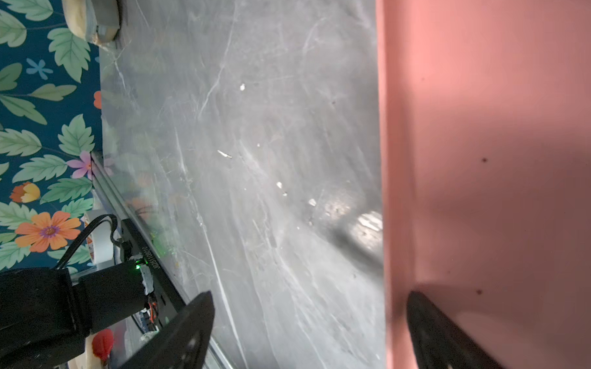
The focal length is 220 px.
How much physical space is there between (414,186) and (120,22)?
15.09 inches

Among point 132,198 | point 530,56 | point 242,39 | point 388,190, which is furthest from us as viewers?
point 132,198

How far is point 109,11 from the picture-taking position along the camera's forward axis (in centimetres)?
25.9

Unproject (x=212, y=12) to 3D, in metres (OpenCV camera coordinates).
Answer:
(-0.062, -0.121, 0.166)

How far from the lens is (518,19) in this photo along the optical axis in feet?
0.210

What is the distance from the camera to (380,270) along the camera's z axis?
0.352 feet

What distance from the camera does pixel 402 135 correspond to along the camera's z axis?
0.090 m

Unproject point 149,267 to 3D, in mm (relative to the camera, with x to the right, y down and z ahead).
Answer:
(-186, 100, 297)

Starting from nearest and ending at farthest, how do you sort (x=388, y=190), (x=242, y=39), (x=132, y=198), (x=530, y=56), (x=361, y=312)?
(x=530, y=56), (x=388, y=190), (x=361, y=312), (x=242, y=39), (x=132, y=198)

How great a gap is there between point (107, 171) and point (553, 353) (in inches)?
22.11

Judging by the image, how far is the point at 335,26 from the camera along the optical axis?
0.342 ft

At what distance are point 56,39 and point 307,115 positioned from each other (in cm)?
51.1

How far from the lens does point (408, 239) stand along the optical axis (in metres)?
0.094

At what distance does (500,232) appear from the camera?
2.94 inches

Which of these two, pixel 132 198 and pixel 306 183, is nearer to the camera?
pixel 306 183

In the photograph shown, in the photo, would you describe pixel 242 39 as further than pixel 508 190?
Yes

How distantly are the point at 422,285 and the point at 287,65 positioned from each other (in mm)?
126

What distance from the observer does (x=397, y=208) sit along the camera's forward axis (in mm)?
95

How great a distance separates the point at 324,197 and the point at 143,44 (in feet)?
0.894

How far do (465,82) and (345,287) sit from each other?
10.5cm

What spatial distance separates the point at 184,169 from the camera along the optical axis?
22.6cm

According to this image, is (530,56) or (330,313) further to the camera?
(330,313)

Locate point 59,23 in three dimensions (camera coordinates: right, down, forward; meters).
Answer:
(-0.381, -0.245, 0.376)
